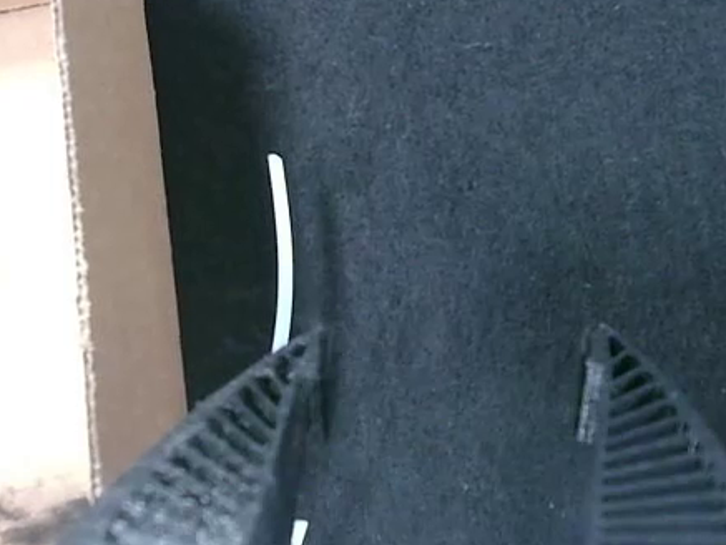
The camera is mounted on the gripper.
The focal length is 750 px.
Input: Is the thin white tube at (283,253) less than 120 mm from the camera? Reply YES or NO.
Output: NO.
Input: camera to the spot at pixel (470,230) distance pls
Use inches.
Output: 7.0
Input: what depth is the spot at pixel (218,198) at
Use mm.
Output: 189
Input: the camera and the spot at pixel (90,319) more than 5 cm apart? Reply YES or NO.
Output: YES.
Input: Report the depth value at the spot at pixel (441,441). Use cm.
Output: 17.2
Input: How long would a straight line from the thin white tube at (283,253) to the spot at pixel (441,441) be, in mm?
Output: 58
